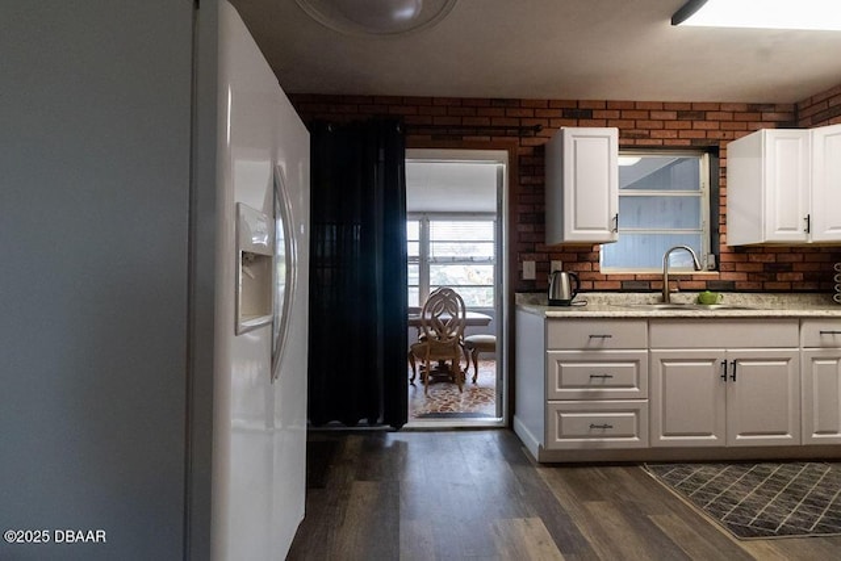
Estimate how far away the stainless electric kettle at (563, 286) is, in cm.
271.9
